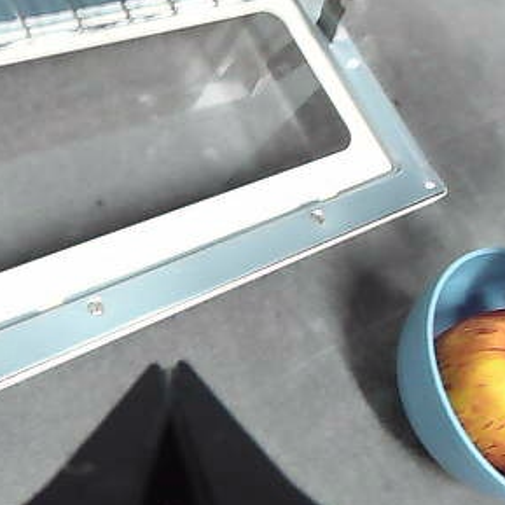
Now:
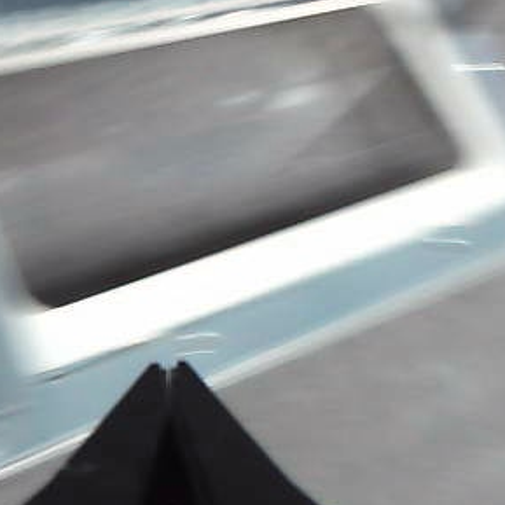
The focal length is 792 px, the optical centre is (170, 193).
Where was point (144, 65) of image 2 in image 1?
[52, 70]
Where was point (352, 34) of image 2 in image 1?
[238, 37]
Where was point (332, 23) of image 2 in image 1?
[221, 28]
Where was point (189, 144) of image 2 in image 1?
[94, 138]
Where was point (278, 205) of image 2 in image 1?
[174, 189]
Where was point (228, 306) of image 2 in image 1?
[125, 273]
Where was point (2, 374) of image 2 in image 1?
out of view
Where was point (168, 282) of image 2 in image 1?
[74, 255]
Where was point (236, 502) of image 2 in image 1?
on the gripper
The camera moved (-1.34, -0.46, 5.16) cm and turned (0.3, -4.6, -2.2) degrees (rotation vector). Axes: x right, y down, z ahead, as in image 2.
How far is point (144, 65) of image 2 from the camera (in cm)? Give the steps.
Match in image 1: (52, 70)
Lens distortion: small
Corrected for the turn = (52, 70) rotated by (-0.3, 4.6, 2.2) degrees = (121, 72)
Parallax in x = 121 - 144 = -23 px
Pixels from centre = 121 - 170 = -49 px
Depth = (focal length · move right - pixels from centre · move ahead) / parallax = (792 · (-1.34) - (-49) · 5.16) / (-23) = (-1061.28 - (-252.84)) / (-23) = -808.44 / (-23) = 35.1 cm
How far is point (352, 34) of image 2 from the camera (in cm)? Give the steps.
Match in image 1: (238, 37)
Lens distortion: small
Corrected for the turn = (238, 37) rotated by (-0.3, 4.6, 2.2) degrees = (308, 44)
Parallax in x = 308 - 352 = -44 px
Pixels from centre = 308 - 170 = 138 px
Depth = (focal length · move right - pixels from centre · move ahead) / parallax = (792 · (-1.34) - 138 · 5.16) / (-44) = (-1061.28 - 712.08) / (-44) = -1773.36 / (-44) = 40.3 cm
